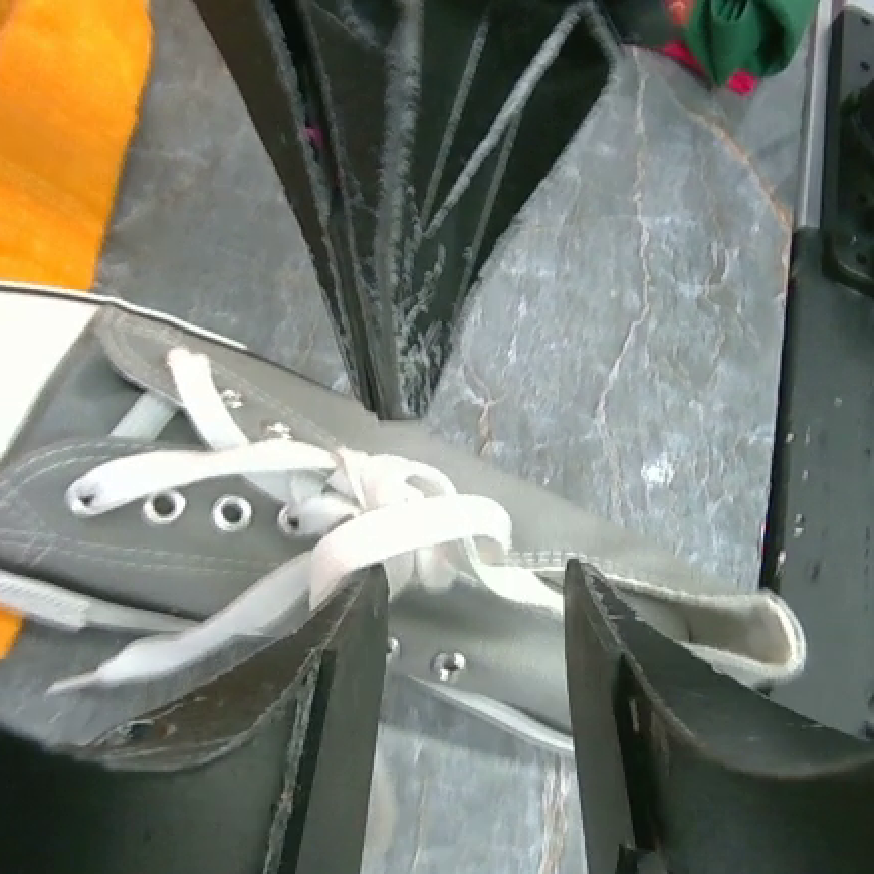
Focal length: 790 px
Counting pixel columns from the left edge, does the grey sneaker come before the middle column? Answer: yes
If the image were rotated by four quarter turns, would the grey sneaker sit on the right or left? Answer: left
